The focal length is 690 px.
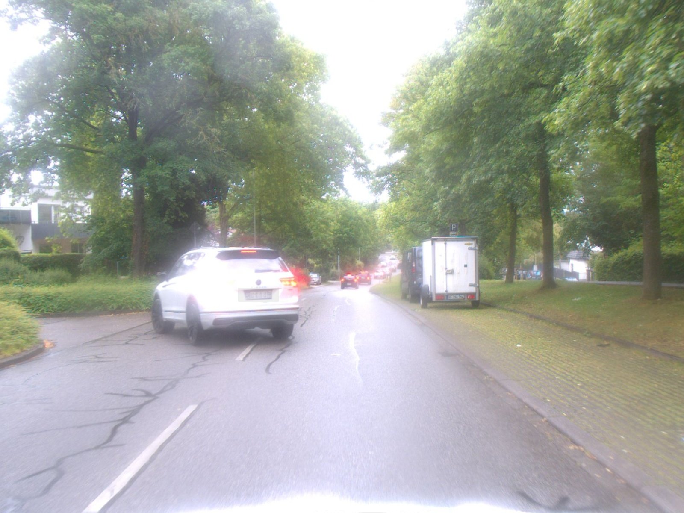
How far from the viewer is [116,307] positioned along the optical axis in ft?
74.0

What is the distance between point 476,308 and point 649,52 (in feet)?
44.1

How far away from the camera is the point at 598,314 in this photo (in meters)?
14.2

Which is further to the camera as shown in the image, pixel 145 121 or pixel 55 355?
pixel 145 121

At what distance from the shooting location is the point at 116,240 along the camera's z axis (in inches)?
1185

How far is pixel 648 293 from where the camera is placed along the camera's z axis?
1457 cm

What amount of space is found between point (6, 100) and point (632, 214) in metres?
27.1

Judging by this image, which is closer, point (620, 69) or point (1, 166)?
point (620, 69)

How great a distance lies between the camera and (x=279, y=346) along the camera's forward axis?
11642 mm

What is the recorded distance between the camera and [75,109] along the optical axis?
25748 millimetres

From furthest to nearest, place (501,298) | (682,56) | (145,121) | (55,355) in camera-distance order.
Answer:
(145,121) → (501,298) → (55,355) → (682,56)

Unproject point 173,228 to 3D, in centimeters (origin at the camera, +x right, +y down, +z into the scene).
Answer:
(-771, -121, 3201)

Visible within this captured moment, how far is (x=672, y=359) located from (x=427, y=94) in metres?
6.86

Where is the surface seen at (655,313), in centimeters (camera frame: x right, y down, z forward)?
(595, 103, 1290)

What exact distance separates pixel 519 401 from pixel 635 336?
4398 millimetres

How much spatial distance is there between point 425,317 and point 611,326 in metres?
5.65

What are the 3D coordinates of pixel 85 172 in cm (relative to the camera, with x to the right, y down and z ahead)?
(-1017, -320, 2781)

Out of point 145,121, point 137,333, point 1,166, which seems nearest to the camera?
point 137,333

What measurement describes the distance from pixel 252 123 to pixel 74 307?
9.88 m

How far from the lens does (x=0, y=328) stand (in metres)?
11.7

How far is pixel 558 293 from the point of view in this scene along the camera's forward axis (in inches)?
777

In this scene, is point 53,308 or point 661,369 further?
point 53,308

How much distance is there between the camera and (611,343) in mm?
11057
